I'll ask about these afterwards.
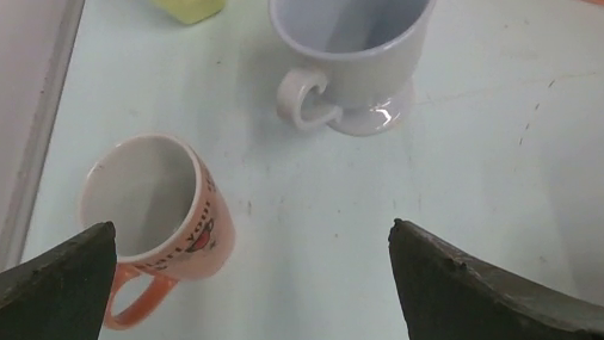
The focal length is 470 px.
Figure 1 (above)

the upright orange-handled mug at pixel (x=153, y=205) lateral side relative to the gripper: left
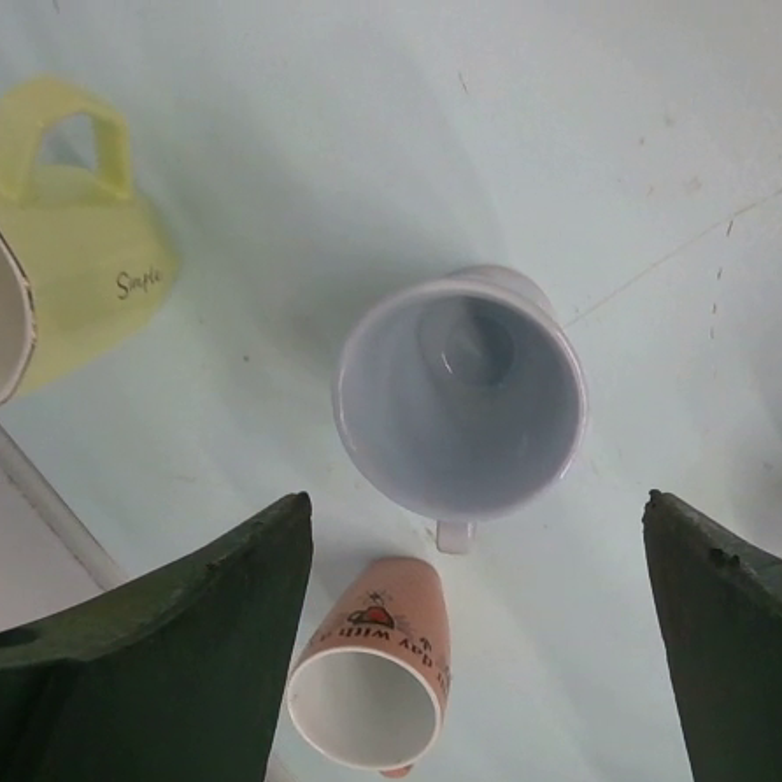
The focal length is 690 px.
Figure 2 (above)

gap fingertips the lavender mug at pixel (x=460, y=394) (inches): 6.1
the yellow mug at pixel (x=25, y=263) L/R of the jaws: left
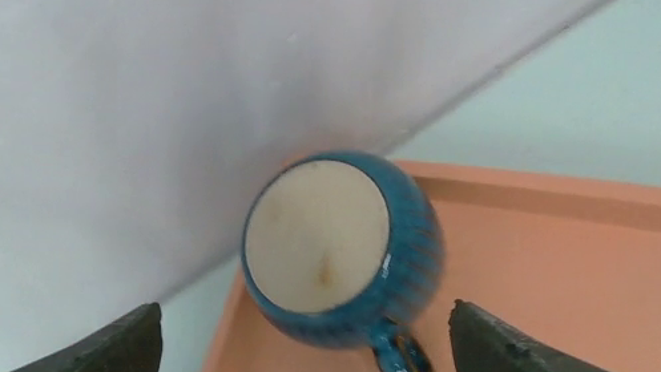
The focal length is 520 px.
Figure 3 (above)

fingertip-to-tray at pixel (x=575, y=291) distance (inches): 5.1
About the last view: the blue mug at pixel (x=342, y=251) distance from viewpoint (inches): 7.5
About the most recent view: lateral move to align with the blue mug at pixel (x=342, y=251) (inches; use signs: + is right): 0.6
